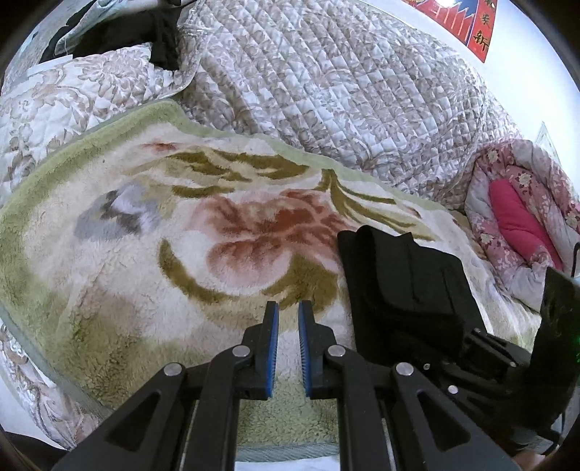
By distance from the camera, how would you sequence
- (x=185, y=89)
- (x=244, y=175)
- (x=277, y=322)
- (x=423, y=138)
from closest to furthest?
(x=277, y=322), (x=244, y=175), (x=185, y=89), (x=423, y=138)

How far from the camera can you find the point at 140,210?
0.554 feet

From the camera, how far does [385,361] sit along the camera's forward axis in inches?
5.48

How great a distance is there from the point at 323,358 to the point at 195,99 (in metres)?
0.526

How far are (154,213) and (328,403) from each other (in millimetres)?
210

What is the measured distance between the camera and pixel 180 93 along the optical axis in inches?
14.21

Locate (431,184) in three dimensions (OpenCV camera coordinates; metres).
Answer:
(0.411, -0.183, 0.518)

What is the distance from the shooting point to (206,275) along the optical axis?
0.179 m

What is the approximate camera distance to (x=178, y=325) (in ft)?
0.449

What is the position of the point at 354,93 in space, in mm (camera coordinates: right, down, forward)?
(158, -362, 409)

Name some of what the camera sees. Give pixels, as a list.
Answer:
- pants [402,290]

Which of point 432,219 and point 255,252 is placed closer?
point 255,252

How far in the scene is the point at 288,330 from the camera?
159 mm

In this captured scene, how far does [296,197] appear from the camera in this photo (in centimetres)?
30.2

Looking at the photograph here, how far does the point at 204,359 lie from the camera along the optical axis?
12.6 centimetres

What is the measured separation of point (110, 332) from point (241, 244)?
15.0 centimetres

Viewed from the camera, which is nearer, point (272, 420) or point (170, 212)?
point (272, 420)

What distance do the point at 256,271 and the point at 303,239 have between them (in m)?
0.066
